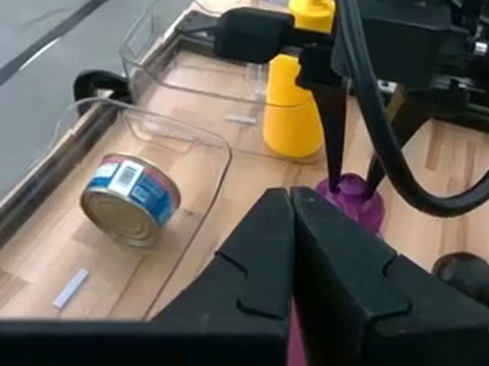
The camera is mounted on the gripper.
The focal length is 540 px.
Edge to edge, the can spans 7.5 cm.
